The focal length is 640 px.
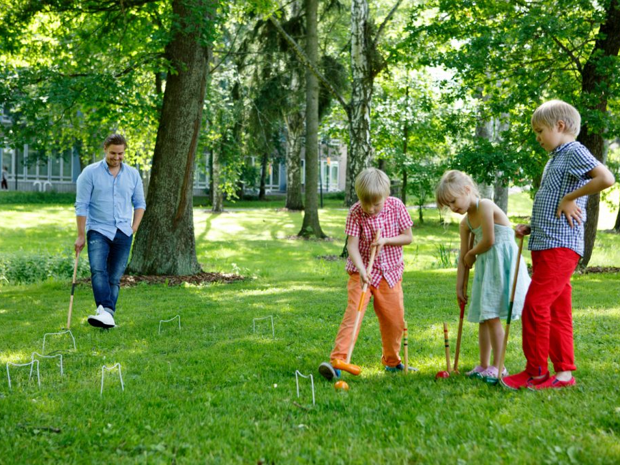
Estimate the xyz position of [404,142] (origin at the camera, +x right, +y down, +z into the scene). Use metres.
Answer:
(4.37, -4.16, 29.88)

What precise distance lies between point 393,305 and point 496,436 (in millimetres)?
1630

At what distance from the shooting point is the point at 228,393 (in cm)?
469

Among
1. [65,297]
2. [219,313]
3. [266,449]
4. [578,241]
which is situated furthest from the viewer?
[65,297]

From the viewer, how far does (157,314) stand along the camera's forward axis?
820cm

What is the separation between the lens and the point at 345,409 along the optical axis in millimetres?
4309

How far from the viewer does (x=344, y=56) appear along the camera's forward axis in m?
29.2

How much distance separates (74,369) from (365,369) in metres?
2.44

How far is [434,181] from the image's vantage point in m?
29.3

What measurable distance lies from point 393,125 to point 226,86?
24.5 ft

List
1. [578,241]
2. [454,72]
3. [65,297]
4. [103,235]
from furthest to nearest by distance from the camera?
[454,72] > [65,297] > [103,235] > [578,241]

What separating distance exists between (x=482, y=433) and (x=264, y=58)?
70.9 ft

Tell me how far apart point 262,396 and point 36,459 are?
1.58 metres

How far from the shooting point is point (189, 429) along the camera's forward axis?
13.0 ft

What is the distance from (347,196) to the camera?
18376 millimetres

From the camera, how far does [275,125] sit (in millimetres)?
23859

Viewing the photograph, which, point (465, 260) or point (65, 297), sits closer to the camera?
point (465, 260)

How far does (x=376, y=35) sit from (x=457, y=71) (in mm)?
3724

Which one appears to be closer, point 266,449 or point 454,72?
point 266,449

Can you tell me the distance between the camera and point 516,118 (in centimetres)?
1342

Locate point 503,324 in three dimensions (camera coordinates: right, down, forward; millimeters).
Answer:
(2293, 1086, 7626)

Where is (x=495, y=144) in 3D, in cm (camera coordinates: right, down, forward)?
(406, -193, 1409)

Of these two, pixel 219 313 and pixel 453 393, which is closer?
pixel 453 393
